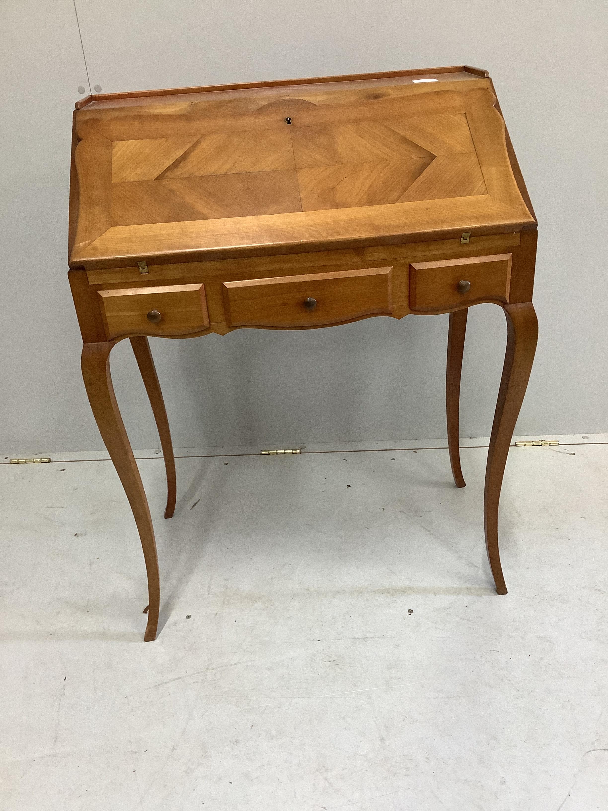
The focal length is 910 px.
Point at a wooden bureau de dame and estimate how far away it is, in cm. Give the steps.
Position in the image: (296, 233)
Opposite edges: (73, 253), (531, 212)
Apparent span = √((531 - 73)² + (253 - 212)²) = 460 px
Real span ≈ 74.1 cm
Depth = focal length · real span / apparent span = 910 · 74.1 / 460 = 146.6 cm
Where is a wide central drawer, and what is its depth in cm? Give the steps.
Position in the image: (309, 298)
Opposite edges: (224, 306), (392, 290)
Apparent span = √((392 - 224)² + (306 - 290)²) = 169 px
Real span ≈ 26.9 cm
Depth = focal length · real span / apparent span = 910 · 26.9 / 169 = 144.8 cm
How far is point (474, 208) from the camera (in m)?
1.44
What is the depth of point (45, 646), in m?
1.69
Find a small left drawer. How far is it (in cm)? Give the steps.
Position in the image: (155, 310)
Opposite edges: (101, 312), (206, 308)
Apparent span = √((206 - 101)² + (312 - 308)²) = 105 px
Real span ≈ 16.7 cm
Depth = focal length · real span / apparent span = 910 · 16.7 / 105 = 144.7 cm
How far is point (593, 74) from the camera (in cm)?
185.0
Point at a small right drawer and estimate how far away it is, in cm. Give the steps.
Position in the image: (459, 282)
Opposite edges: (409, 290), (510, 274)
Apparent span = √((510 - 409)² + (290 - 274)²) = 102 px
Real span ≈ 16.3 cm
Depth = focal length · real span / apparent span = 910 · 16.3 / 102 = 145.4 cm
